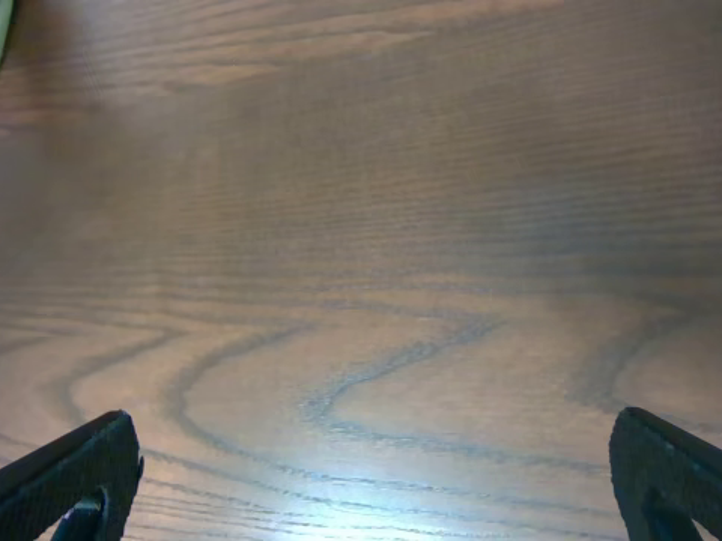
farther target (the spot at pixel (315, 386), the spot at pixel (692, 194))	the spot at pixel (315, 386)
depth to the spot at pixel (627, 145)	24.2 centimeters
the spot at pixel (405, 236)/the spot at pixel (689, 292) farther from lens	the spot at pixel (405, 236)
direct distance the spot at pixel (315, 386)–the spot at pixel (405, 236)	9.7 centimeters
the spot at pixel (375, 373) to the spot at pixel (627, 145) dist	17.4 centimeters
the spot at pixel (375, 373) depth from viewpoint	25.9 centimeters
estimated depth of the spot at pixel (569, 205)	24.5 centimeters
